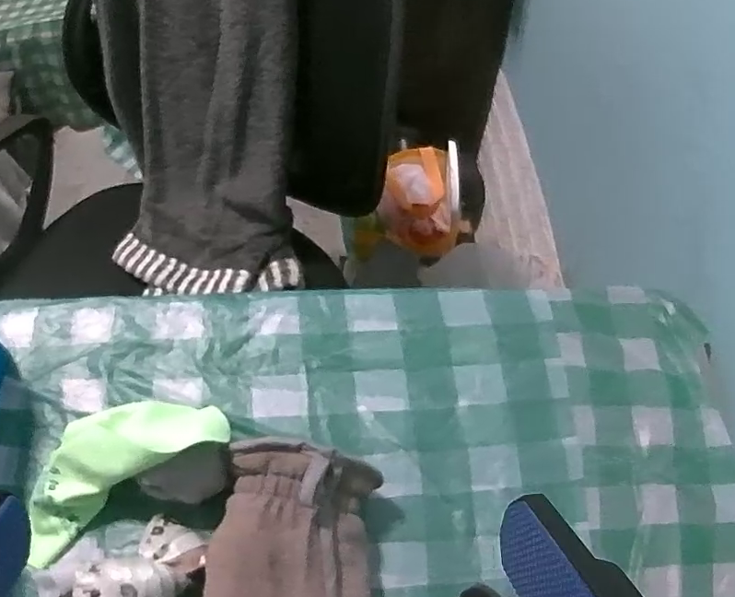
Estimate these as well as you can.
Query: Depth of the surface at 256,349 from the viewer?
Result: 0.391 metres
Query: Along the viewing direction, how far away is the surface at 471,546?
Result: 0.329 metres
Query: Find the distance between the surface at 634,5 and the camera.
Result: 0.525 metres
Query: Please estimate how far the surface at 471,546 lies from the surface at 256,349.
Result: 0.198 metres
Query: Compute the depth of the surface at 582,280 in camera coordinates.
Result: 0.730 metres
